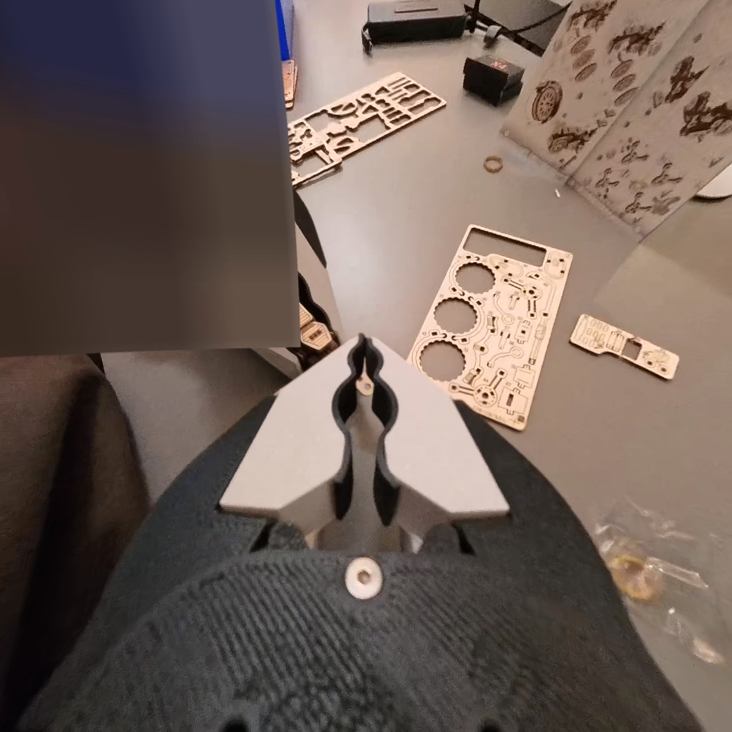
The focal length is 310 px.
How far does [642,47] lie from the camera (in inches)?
8.86

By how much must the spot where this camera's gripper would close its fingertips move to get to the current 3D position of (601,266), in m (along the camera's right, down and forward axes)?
(0.197, -0.069, 0.104)

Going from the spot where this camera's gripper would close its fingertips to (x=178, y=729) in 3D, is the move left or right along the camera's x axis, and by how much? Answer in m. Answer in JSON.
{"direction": "left", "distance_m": 0.022}

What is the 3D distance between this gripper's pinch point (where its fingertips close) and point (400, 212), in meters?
0.20

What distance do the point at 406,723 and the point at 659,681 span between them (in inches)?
1.45

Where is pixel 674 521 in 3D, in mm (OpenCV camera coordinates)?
(182, 92, 181)

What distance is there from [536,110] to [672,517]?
13.45 inches

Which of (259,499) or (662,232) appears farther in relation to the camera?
(662,232)

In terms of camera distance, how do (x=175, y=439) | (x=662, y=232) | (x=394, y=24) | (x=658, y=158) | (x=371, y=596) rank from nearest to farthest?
(x=371, y=596) < (x=175, y=439) < (x=658, y=158) < (x=662, y=232) < (x=394, y=24)

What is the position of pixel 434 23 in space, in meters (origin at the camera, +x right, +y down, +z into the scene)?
(0.090, -0.449, 0.402)

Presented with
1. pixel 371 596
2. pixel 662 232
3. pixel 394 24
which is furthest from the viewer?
pixel 394 24

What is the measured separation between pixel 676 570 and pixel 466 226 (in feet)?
0.91

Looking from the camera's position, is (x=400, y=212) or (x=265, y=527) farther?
(x=400, y=212)

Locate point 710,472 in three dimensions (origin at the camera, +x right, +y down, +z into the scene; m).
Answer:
(0.214, 0.066, 0.190)

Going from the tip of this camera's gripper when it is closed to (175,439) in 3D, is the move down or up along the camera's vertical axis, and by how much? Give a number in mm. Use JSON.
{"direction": "down", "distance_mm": 66}

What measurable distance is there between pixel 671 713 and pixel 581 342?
232mm

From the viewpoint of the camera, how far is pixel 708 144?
21.9 centimetres

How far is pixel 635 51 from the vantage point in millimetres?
228

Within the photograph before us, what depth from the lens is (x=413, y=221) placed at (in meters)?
0.29

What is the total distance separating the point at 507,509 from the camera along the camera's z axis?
6.4 cm

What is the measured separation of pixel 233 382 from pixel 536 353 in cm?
22.7

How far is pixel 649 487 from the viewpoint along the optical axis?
18.9 cm

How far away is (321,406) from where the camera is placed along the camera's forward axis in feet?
0.30

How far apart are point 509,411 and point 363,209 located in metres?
0.23

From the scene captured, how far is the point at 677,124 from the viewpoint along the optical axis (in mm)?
228

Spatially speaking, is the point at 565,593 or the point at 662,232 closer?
the point at 565,593

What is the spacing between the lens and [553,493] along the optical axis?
0.222 feet
